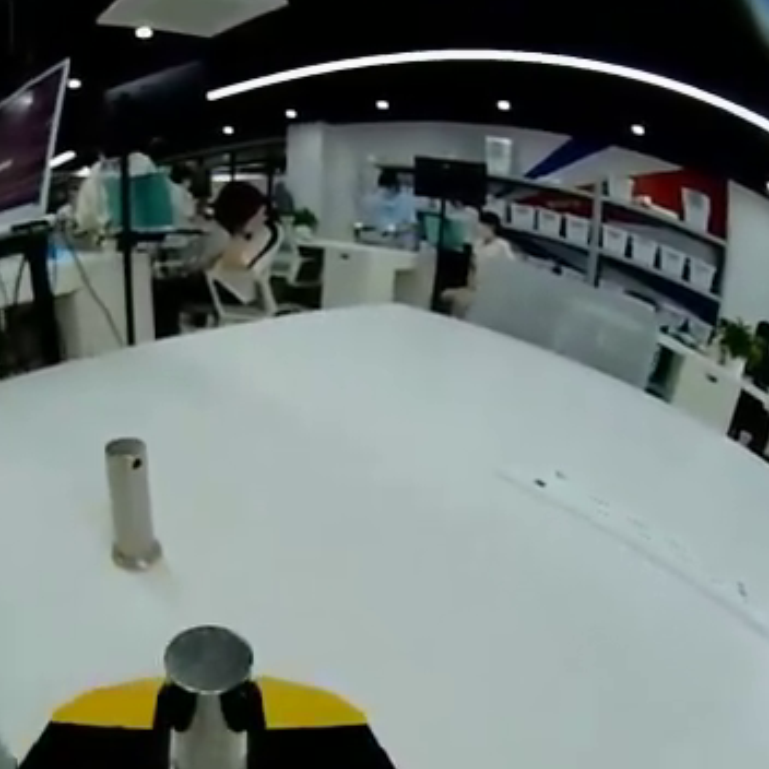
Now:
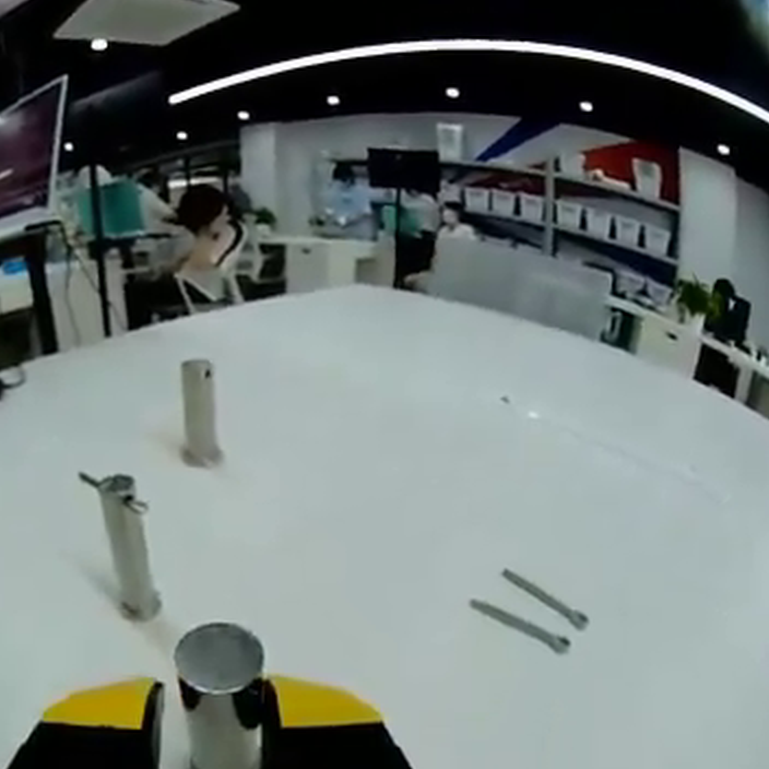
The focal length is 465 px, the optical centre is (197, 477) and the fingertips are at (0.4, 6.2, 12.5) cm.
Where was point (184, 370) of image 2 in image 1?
[111, 456]
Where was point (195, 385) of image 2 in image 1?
[123, 477]
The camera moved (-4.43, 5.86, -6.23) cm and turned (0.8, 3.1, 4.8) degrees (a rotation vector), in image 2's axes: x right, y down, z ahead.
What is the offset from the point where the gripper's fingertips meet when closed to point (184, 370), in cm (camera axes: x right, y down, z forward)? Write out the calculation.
In image 1: (111, 456)
Lens distortion: small
With the camera's turn undone = (111, 456) rotated by (-0.8, -3.1, -4.8) degrees = (84, 471)
Parallax in y = 471 - 370 = 101 px
Pixels from centre = 471 - 477 = -6 px
Depth = (focal length * move down - pixels from centre * move ahead) / parallax = (465 * 5.86 - (-6) * (-6.23)) / 101 = (2724.9 - 37.38) / 101 = 2687.52 / 101 = 26.6 cm
Right of the camera = (x - centre x) * depth / focal length = (184 - 197) * 26.6 / 465 = -0.7 cm
Down from the camera = (y - centre y) * depth / focal length = (370 - 477) * 26.6 / 465 = -6.1 cm
From the fingertips = (right, down, depth) - fingertips = (-0.7, -6.1, 26.6) - (0.4, 6.2, 12.5) = (-1.1, -12.3, 14.1) cm
Between the fingers? no
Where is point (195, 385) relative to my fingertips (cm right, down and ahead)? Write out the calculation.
In image 1: (123, 477)
Lens distortion: small
With the camera's turn undone = (123, 477) rotated by (-0.8, -3.1, -4.8) degrees = (98, 491)
Parallax in y = 491 - 385 = 106 px
Pixels from centre = 491 - 477 = 14 px
Depth = (focal length * move down - pixels from centre * move ahead) / parallax = (465 * 5.86 - 14 * (-6.23)) / 106 = (2724.9 - (-87.22)) / 106 = 2812.12 / 106 = 26.5 cm
Right of the camera = (x - centre x) * depth / focal length = (195 - 197) * 26.5 / 465 = -0.1 cm
Down from the camera = (y - centre y) * depth / focal length = (385 - 477) * 26.5 / 465 = -5.2 cm
From the fingertips = (right, down, depth) - fingertips = (-0.1, -5.2, 26.5) - (0.4, 6.2, 12.5) = (-0.5, -11.4, 14.0) cm
Between the fingers? no
